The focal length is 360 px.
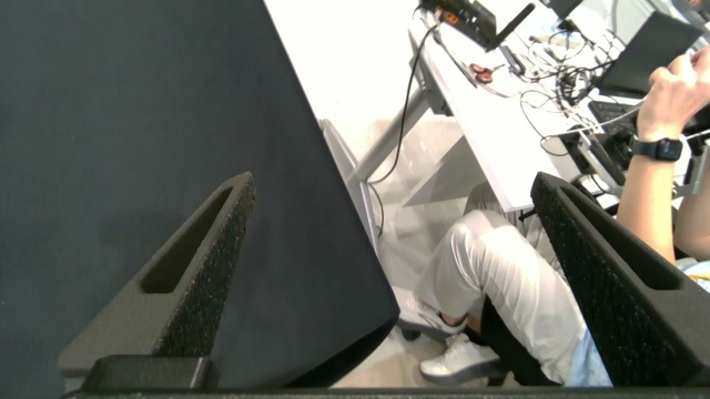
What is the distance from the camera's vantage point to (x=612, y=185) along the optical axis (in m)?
0.693

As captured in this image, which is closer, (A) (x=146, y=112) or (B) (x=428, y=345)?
(A) (x=146, y=112)

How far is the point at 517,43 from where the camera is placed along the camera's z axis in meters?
0.939

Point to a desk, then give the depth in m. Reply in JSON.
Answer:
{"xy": [488, 121], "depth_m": 0.727}

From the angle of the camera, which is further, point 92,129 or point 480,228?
point 480,228

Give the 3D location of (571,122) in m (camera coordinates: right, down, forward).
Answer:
(0.509, -0.187, 0.860)

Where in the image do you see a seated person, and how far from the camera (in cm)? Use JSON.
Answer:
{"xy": [510, 287], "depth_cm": 78.8}

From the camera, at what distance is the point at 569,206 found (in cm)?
10.3

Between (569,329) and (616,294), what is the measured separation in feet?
2.644

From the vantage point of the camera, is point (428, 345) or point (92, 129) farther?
point (428, 345)

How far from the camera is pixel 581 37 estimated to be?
3.583 feet

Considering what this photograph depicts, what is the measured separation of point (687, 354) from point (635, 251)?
0.097ft

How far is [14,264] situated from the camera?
0.304 meters

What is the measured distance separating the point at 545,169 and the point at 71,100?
0.775 metres

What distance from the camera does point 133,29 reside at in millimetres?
464

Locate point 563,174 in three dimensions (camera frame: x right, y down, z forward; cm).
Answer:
(41.8, -5.3, 73.9)

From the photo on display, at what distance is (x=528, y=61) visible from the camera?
0.919 metres

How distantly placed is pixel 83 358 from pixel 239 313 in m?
0.315

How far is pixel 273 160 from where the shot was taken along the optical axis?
18.13 inches
